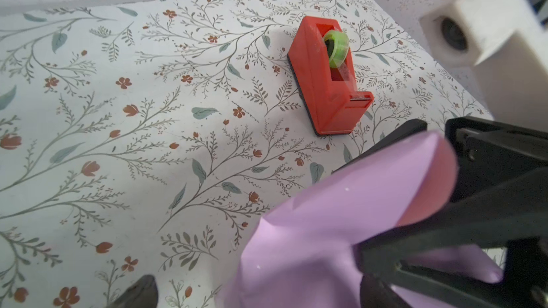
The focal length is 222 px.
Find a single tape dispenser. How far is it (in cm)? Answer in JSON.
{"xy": [330, 94], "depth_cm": 27.2}
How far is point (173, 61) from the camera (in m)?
0.294
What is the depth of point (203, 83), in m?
0.290
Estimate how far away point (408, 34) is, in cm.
52.6
